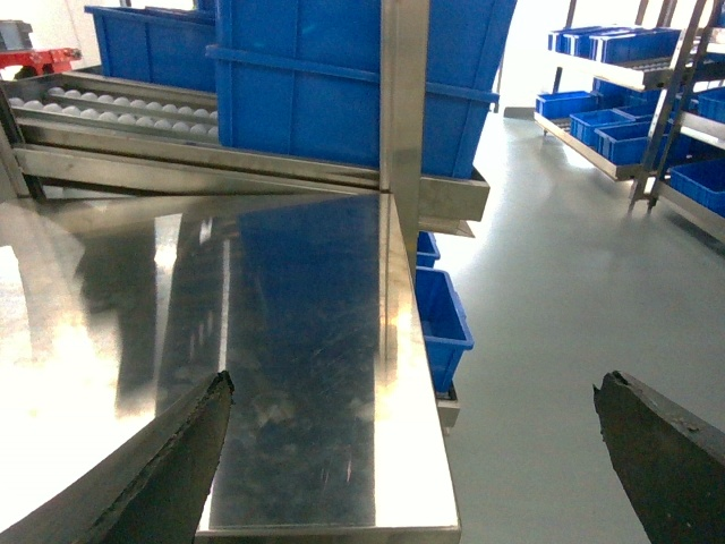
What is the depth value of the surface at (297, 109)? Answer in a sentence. From the viewpoint of this photo, the surface at (297, 109) is 76.3 cm away.
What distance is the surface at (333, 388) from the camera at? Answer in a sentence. The z-distance from the camera to the surface at (333, 388) is 35.2 cm.
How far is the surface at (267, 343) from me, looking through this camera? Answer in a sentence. The surface at (267, 343) has a depth from the camera of 40.2 cm.
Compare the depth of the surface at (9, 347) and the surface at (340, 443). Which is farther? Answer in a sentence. Of the surface at (9, 347) and the surface at (340, 443), the one with the larger depth is the surface at (9, 347).
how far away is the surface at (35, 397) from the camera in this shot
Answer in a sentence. Seen from the camera, the surface at (35, 397) lies at a depth of 34.2 cm.
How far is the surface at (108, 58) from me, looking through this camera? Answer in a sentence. The z-distance from the camera to the surface at (108, 58) is 110.3 cm.
